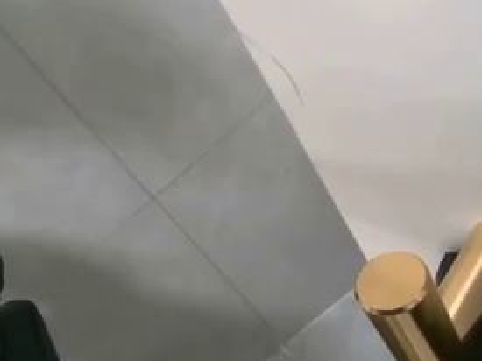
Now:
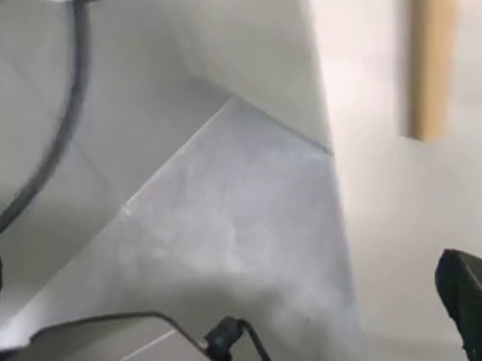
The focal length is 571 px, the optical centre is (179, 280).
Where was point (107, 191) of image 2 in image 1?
[270, 331]
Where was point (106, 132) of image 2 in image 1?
[273, 280]
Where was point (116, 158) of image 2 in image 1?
[282, 302]
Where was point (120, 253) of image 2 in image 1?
out of view
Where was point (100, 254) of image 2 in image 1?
out of view
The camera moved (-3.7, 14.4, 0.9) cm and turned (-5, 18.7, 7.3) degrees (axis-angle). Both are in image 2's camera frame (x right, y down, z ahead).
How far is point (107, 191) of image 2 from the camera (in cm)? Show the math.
Match in image 1: (270, 331)
Lens distortion: small
With the camera's turn undone = (270, 331) rotated by (5, -18.7, -7.3) degrees = (85, 281)
Parallax in y = 281 − 191 = 90 px
Pixels from centre = 281 − 280 = 1 px
Depth = (focal length × move down − pixels from centre × move ahead) ÷ parallax = (571 × 14.4 − 1 × 0.9) ÷ 90 = (8222.4 − 0.9) ÷ 90 = 8221.5 ÷ 90 = 91.3 cm
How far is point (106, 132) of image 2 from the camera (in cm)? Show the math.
Match in image 1: (273, 280)
Lens distortion: small
With the camera's turn undone = (273, 280) rotated by (5, -18.7, -7.3) degrees = (81, 230)
Parallax in y = 230 − 132 = 98 px
Pixels from centre = 230 − 280 = -50 px
Depth = (focal length × move down − pixels from centre × move ahead) ÷ parallax = (571 × 14.4 − (-50) × 0.9) ÷ 98 = (8222.4 − (-45)) ÷ 98 = 8267.4 ÷ 98 = 84.4 cm
